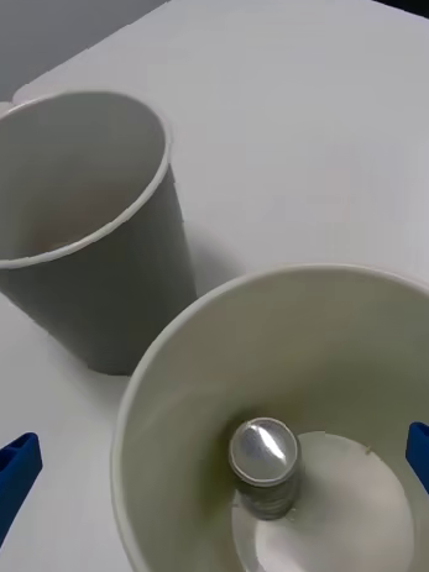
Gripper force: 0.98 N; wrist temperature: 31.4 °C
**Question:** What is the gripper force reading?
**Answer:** 0.98 N

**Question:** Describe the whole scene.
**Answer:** Two open cups stand on a white surface, seen from above at an angle. The nearer one is pale and holds a small silvery cylinder, while the grey one behind it is at the left. Blue gripper tips show at the left and right edges.

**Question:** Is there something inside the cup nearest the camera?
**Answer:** Yes, a small cylindrical object is inside it.

**Question:** Which one is more distant from the lens: point (x=422, y=108) or point (x=293, y=35)?
**Answer:** point (x=293, y=35)

**Question:** I want to know how far point (x=64, y=397) is from the camera.
**Answer:** 0.523 m

**Question:** How far is the can at pixel (x=263, y=467) from where the picture was taken?
**Answer:** 0.330 m

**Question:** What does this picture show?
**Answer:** It shows two cups on a white surface between blue gripper tips, with a small shiny cylinder inside the nearer cup.

